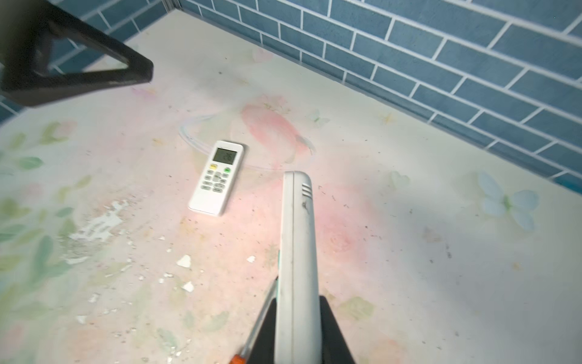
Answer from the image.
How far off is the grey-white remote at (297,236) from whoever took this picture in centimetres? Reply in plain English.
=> 8.7 cm or so.
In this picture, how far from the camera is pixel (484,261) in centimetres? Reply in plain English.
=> I'd say 32.4 cm.
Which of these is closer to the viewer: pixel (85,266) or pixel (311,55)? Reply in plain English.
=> Pixel (85,266) is closer to the camera.
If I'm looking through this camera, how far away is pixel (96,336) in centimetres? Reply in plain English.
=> Maybe 27.3 cm.
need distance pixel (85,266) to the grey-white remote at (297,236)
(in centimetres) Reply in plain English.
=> Estimated: 39.7 cm.
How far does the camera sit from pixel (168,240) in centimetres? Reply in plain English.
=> Somewhere near 32.6 cm.
